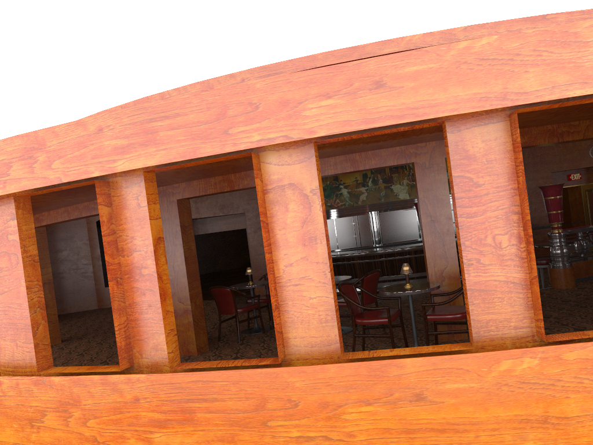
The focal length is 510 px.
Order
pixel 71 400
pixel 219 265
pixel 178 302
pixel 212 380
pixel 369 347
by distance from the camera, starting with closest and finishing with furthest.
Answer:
1. pixel 212 380
2. pixel 71 400
3. pixel 369 347
4. pixel 178 302
5. pixel 219 265

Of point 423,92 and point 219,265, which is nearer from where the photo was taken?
point 423,92

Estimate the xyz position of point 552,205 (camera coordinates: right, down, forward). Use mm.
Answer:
(3970, -376, 7973)

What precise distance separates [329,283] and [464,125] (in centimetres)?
137

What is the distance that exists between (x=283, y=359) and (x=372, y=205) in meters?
11.9

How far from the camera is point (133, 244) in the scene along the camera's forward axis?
3930mm

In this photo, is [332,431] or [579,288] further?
[579,288]

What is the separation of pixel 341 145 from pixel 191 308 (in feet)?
10.1

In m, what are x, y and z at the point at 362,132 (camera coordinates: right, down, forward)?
(0.44, -0.65, 3.44)

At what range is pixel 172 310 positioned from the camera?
12.6 feet

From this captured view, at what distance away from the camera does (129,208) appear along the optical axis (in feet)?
12.9

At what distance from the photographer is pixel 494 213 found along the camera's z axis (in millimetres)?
3326

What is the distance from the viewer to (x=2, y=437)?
169 inches

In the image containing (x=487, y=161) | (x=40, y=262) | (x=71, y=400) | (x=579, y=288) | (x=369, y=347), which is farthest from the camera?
(x=40, y=262)

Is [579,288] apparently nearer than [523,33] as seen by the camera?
No

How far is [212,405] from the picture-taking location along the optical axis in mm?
3554

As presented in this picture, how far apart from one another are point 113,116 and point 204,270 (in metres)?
24.0

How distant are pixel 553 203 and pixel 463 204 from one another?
5444 mm

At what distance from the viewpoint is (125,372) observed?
13.2 ft

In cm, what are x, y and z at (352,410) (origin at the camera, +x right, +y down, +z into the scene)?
(36, 117, 331)

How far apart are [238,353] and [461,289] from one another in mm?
2864

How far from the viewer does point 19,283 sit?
439 cm

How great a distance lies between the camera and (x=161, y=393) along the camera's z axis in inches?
144
